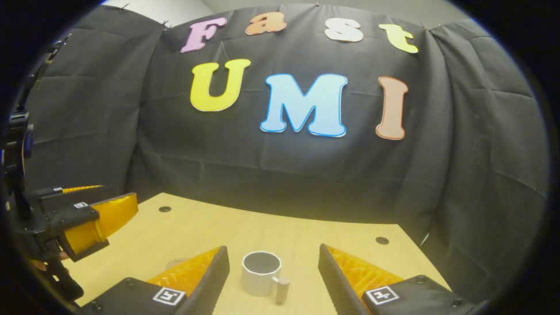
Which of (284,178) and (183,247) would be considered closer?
(183,247)

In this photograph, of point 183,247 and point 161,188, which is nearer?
point 183,247

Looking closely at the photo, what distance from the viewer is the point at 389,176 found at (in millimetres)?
655

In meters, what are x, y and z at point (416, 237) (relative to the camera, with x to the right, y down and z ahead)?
(0.664, 0.411, 0.622)

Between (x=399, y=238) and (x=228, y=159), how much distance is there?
80.6 cm

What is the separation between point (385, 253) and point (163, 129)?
1.21 m

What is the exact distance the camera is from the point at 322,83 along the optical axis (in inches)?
27.73

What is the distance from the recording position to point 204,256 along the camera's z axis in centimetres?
10.8

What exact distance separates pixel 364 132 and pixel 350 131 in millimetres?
55

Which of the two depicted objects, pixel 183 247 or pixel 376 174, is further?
pixel 376 174

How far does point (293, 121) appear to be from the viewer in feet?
2.43

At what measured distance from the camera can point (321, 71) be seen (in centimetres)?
70.6

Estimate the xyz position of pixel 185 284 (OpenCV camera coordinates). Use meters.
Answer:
(-0.054, 0.079, 0.069)

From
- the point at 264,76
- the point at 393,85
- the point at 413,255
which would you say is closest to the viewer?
the point at 413,255

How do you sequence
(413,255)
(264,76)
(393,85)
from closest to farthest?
(413,255), (393,85), (264,76)

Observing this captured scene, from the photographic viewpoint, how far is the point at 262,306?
25.0 centimetres

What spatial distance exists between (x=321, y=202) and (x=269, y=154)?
0.31 m

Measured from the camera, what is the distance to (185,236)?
470 mm

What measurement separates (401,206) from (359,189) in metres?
0.22

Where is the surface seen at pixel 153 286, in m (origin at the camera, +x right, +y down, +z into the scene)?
(-0.065, 0.072, 0.053)

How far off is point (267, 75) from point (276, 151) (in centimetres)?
39.9

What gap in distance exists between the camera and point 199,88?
827mm

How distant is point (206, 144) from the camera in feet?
2.72
